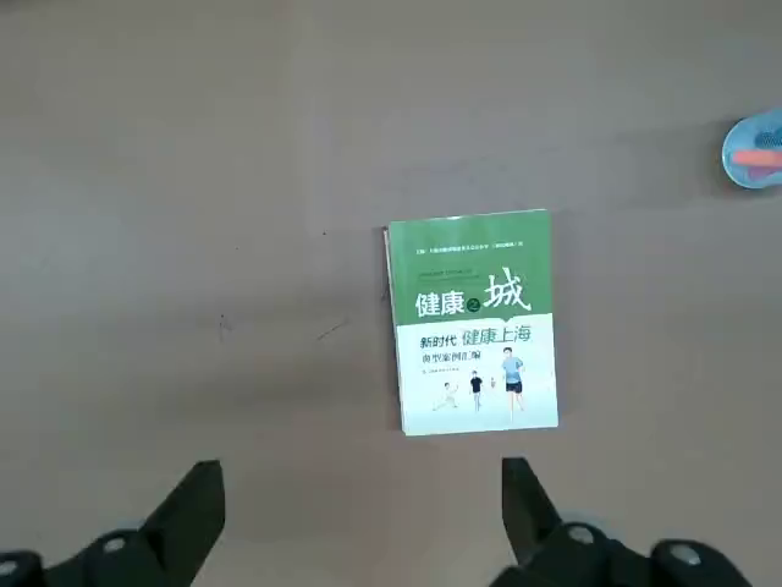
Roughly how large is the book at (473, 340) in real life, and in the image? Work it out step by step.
Actual span: about 23.8 cm
Edge pixels: (467, 217), (479, 430)
Span in the image = sqrt((479 - 467)^2 + (430 - 217)^2) = 213 px
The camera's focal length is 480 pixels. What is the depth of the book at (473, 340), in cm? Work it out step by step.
Depth = focal length * actual span / span in the image = 480 * 23.8 / 213 = 53.6 cm
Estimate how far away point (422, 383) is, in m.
0.53
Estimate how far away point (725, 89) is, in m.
0.54
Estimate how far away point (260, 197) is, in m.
0.55
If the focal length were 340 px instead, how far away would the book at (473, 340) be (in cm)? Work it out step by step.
Depth = focal length * actual span / span in the image = 340 * 23.8 / 213 = 38.0 cm
